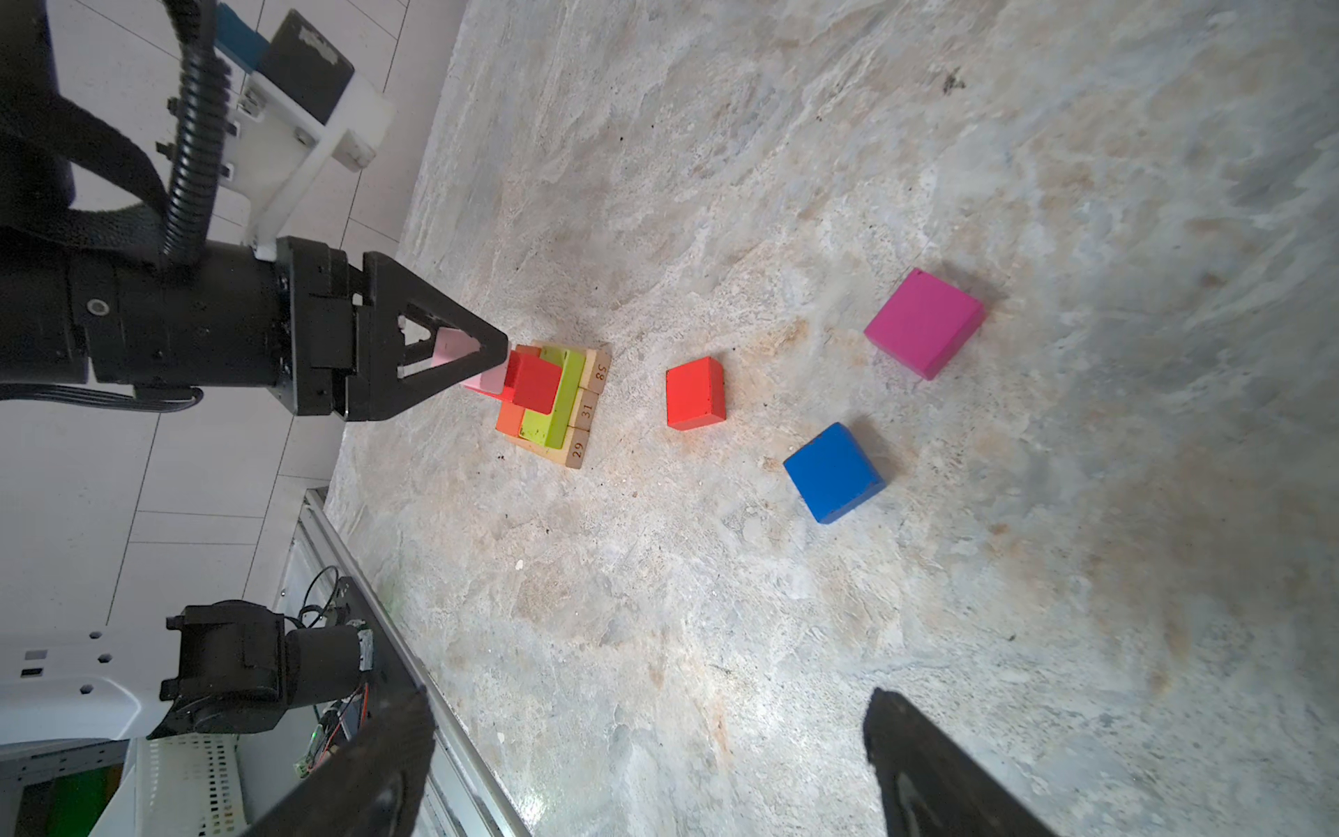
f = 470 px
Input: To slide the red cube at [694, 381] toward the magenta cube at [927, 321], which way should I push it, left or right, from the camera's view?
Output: right
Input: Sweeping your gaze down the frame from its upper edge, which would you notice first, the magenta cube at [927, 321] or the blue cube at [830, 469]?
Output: the magenta cube
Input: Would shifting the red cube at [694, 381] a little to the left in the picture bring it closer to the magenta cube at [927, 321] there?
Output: no
